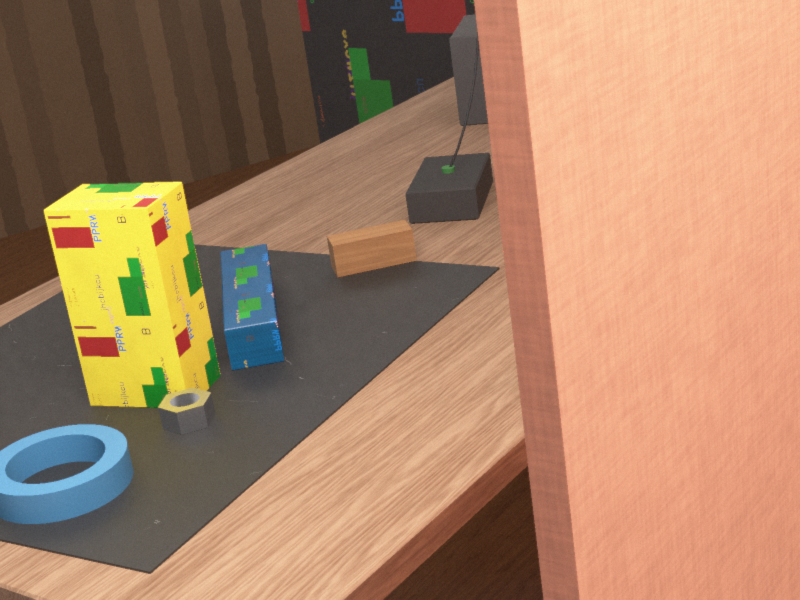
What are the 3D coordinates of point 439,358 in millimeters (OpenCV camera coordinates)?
(34, 50, 1244)

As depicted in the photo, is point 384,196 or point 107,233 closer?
point 107,233

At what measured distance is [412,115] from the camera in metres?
1.97

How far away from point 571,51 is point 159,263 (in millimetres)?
615

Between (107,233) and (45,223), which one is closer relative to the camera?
(107,233)

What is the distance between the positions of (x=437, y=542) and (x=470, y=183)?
613mm

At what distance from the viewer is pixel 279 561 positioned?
0.98 m

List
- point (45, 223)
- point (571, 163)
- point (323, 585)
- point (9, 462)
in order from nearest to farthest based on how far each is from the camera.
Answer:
1. point (571, 163)
2. point (323, 585)
3. point (9, 462)
4. point (45, 223)

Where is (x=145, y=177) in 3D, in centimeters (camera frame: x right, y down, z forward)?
(-79.7, -38.4, 457.8)

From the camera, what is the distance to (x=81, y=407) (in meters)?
1.25

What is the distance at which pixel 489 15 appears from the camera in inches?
23.00

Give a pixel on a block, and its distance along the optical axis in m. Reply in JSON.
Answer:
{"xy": [371, 248], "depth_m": 1.443}

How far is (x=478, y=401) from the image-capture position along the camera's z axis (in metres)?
1.16

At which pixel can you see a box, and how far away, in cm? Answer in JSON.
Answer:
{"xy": [250, 308], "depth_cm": 129.5}

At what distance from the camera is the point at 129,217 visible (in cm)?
115.5

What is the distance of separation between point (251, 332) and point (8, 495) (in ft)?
0.91

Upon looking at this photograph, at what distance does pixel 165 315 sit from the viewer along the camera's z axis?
118.2 cm

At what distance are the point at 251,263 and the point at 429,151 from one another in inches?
18.46

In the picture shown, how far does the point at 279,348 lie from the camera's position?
4.169 ft
